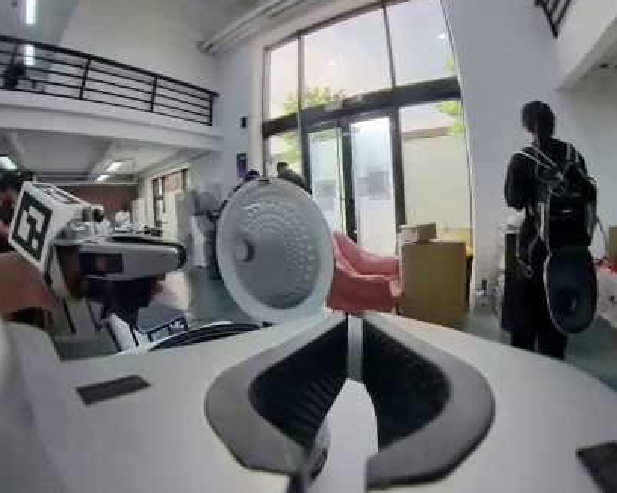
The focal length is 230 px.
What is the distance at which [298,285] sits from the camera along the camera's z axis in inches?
15.26

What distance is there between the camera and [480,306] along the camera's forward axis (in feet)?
6.393

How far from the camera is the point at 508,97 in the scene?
61.62 inches

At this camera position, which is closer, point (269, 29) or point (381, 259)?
point (381, 259)

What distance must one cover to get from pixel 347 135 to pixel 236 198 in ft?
10.525

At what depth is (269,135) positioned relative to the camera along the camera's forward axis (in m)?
4.015

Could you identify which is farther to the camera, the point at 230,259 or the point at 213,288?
the point at 213,288

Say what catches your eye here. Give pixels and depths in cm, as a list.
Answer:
- lid (274, 250): 40.4 cm

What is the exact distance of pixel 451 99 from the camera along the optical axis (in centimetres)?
211.6

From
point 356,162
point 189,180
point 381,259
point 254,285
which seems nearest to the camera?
point 254,285

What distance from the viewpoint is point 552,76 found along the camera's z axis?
45.32 inches

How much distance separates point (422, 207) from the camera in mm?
2724

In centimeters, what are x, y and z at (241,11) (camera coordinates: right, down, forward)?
(-164.8, -453.5, 315.0)

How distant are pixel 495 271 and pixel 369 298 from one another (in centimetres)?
160.5

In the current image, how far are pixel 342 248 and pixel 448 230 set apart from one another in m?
1.535

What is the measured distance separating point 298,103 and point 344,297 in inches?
133.21

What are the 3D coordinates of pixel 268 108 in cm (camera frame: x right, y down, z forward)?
(-87.6, -262.9, 397.1)

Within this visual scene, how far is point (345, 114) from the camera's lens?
3.051 metres
